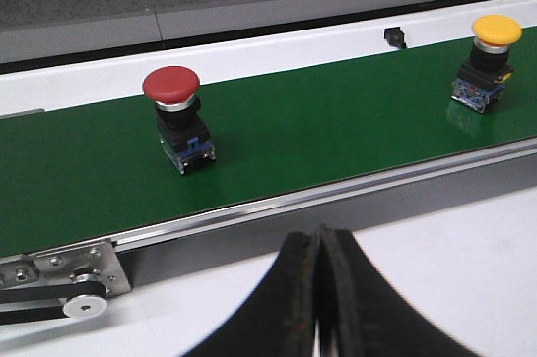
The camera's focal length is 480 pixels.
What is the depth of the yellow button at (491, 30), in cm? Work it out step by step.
Actual size ~ 3.5 cm
Opposite edges: (473, 30), (521, 30)
Size in the image = 521 - 473 = 48 px
Depth = focal length * actual size / size in the image = 480 * 3.5 / 48 = 35.0 cm
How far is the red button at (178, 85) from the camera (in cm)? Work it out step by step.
Actual size ~ 3.6 cm
Opposite edges: (143, 85), (199, 85)
Size in the image = 199 - 143 = 56 px
Depth = focal length * actual size / size in the image = 480 * 3.6 / 56 = 30.9 cm
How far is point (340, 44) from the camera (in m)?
0.622
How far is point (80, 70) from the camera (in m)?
0.575
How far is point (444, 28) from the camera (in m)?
0.651
